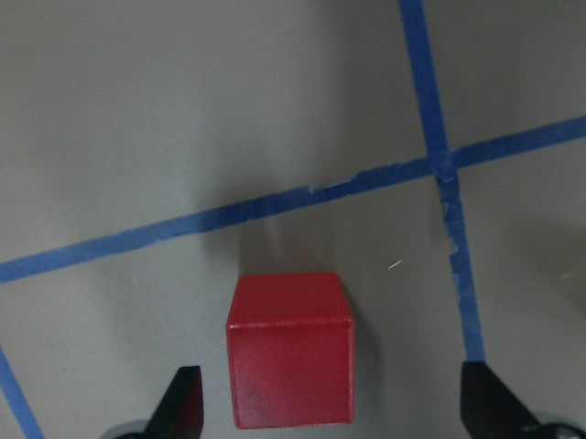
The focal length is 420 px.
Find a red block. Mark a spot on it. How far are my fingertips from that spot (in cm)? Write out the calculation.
Where the fingertips would meet: at (328, 373), depth: about 16.0 cm
Red block: at (289, 326), depth: about 16.1 cm
Forward = object depth - fingertip depth = 16.1 - 16.0 = 0.1 cm
Right of the fingertips: about -1.5 cm
Down from the fingertips: about -1.7 cm
Straight-line distance = sqrt(forward^2 + right^2 + down^2) = sqrt(0.1^2 + (-1.5)^2 + (-1.7)^2) = 2.3 cm
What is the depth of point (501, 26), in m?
0.18
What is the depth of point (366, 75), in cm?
18.4
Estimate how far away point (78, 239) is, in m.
0.20
